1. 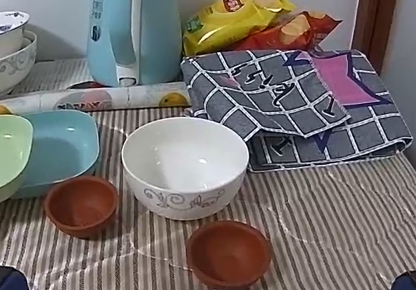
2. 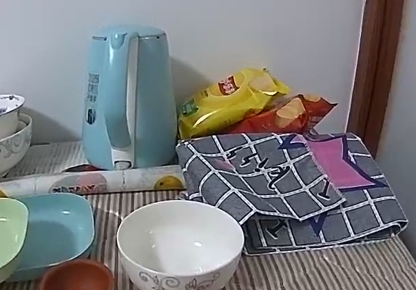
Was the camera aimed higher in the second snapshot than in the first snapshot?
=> yes
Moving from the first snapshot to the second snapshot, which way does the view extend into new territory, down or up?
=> up
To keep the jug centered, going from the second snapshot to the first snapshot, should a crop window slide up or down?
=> up
